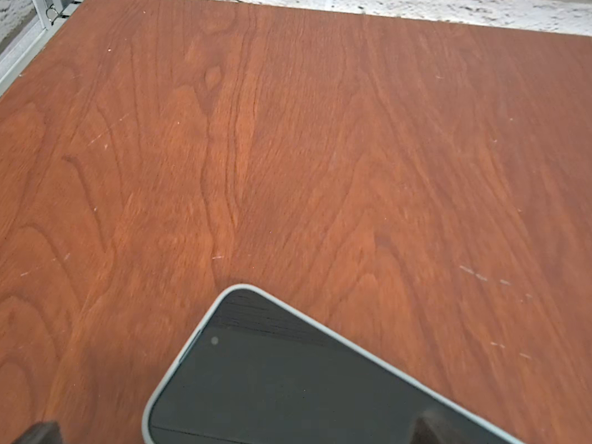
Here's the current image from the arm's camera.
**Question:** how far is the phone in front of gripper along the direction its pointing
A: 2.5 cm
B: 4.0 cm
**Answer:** A: 2.5 cm

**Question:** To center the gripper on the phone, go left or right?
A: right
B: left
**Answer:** A: right

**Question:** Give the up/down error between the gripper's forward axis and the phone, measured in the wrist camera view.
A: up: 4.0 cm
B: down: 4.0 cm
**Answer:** B: down: 4.0 cm

